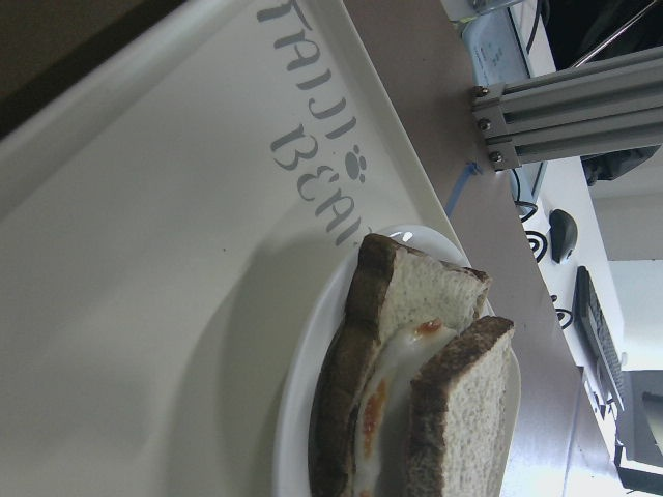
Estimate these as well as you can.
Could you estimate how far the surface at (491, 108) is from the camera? That's 38.3 cm.
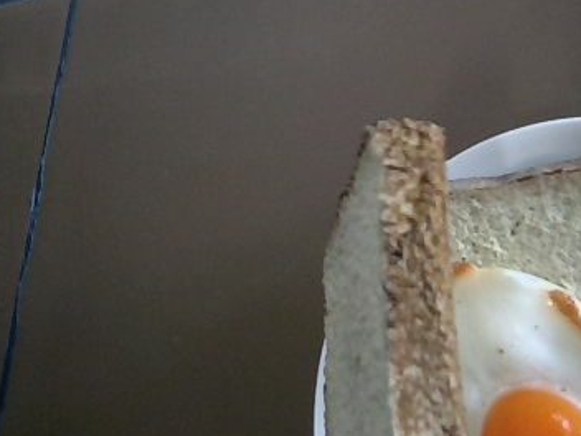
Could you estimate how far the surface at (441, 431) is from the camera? That's 12.3 cm.
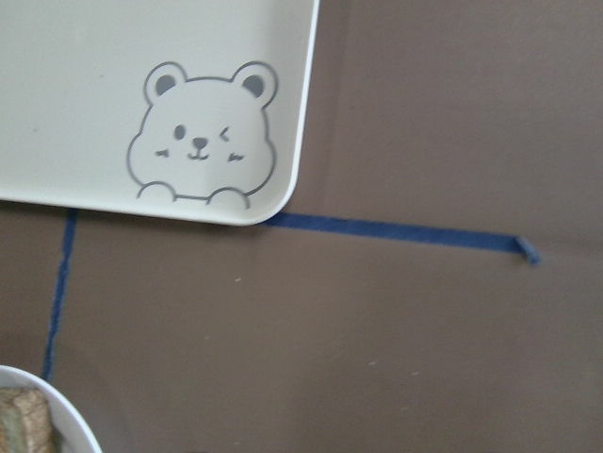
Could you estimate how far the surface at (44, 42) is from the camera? That's 35.4 cm.
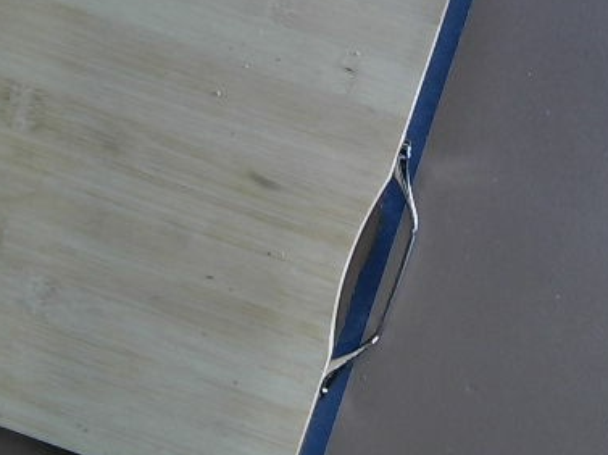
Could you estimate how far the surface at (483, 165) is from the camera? That's 31.6 cm.
